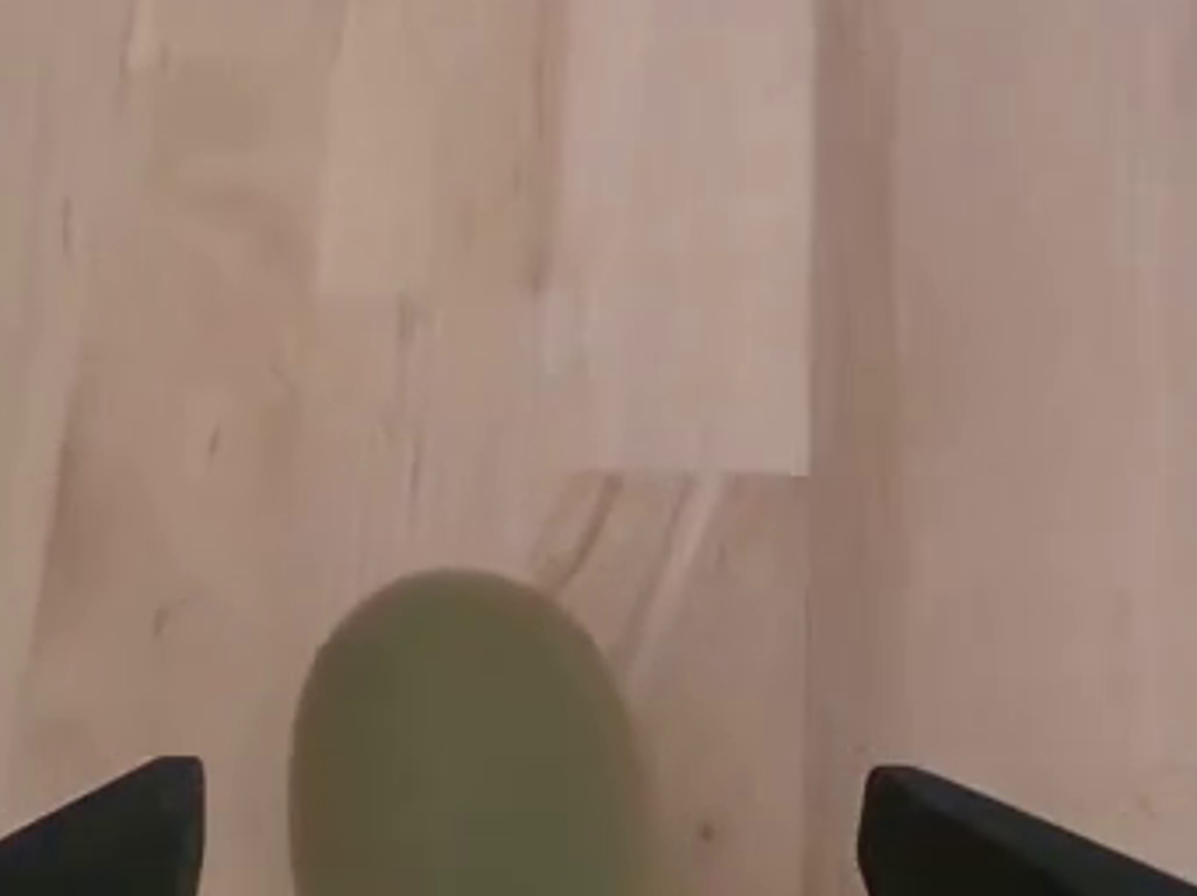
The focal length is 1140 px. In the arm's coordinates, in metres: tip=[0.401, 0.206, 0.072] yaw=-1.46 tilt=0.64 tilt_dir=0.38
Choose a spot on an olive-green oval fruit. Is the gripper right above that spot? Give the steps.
Olive-green oval fruit: at (463, 831)
Where the gripper would land: (589, 829)
Offset right in the picture: about -0.015 m
Offset up in the picture: about 0.000 m
Picture right, in the arm's axes = (cos(yaw), sin(yaw)) = (cos(-1.46), sin(-1.46)) = (0.111, -0.994)
Picture up, in the arm's axes = (-sin(yaw), cos(yaw)) = (0.994, 0.111)
Move = offset right * picture right + offset up * picture up = -0.015 * (0.111, -0.994) + 0.000 * (0.994, 0.111) = (-0.002, 0.015) m
New position = tip + move = (0.401, 0.206) + (-0.002, 0.015) = (0.399, 0.221) m
Length of the move = sqrt((-0.002)^2 + 0.015^2) = 0.015 m
Lined up (within 0.02 m)? 0.015 < 0.02, so yes
